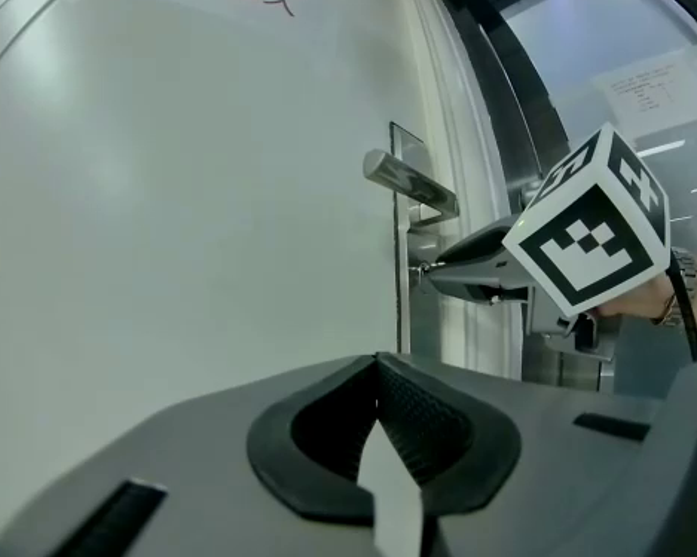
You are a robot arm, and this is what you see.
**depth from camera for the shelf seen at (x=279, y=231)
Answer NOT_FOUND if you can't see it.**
NOT_FOUND

**please estimate depth for the white door seen at (x=164, y=211)
Answer NOT_FOUND if you can't see it.**
4.8 inches

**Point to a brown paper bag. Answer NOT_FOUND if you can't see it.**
NOT_FOUND

